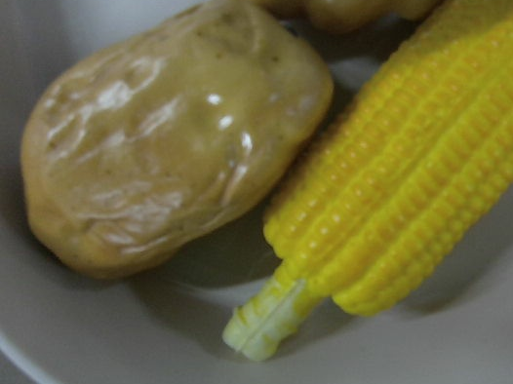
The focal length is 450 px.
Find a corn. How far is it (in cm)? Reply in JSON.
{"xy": [448, 155], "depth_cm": 12.4}
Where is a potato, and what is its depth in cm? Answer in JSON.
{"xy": [165, 135], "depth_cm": 11.4}
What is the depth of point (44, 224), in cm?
12.3
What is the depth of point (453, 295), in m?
0.153
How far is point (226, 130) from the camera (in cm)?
11.6
